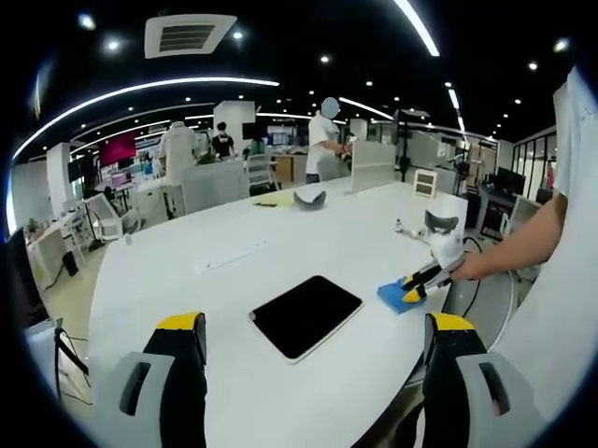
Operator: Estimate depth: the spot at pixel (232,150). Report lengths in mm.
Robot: Roughly 3932mm.
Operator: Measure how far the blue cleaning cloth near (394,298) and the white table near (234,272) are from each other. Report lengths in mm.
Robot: Roughly 453mm.
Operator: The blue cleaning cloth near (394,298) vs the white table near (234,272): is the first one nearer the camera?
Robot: Yes.
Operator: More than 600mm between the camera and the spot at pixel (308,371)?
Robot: No.
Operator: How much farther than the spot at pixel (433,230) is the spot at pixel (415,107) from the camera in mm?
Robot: Roughly 3732mm.
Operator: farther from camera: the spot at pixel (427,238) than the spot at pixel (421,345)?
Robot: Yes.
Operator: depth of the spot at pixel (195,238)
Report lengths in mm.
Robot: Roughly 736mm.
